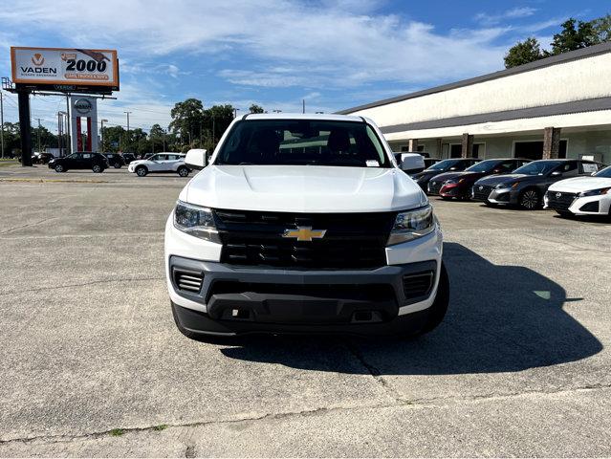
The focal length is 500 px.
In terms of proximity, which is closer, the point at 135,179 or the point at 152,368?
the point at 152,368

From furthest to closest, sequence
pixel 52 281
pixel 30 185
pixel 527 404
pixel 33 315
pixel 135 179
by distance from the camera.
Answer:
1. pixel 135 179
2. pixel 30 185
3. pixel 52 281
4. pixel 33 315
5. pixel 527 404

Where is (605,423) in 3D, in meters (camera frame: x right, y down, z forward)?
(1.65, 1.06, 2.73)

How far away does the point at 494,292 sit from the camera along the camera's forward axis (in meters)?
5.33

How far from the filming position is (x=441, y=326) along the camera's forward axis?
13.8 ft

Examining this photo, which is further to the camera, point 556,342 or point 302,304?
point 556,342

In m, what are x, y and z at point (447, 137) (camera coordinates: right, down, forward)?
(9.27, -6.05, 32.62)

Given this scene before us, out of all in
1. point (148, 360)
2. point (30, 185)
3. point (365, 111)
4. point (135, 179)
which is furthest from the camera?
point (365, 111)

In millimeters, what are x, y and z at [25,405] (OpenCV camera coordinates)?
(-1597, 1006, 2838)

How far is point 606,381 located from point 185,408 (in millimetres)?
2682

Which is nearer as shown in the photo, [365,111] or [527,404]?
[527,404]

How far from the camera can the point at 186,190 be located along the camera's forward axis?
3.52 metres

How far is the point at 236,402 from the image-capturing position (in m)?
2.93

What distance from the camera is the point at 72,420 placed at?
270cm

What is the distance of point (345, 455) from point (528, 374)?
1.59 metres

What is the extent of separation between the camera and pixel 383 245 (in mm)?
3162

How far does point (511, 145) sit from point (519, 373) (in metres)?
29.0

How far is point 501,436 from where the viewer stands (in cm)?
259

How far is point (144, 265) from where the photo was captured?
6457 millimetres

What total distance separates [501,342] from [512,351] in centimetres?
17

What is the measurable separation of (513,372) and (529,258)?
13.8ft

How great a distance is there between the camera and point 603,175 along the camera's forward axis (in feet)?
39.6

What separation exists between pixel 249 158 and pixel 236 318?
1869 mm
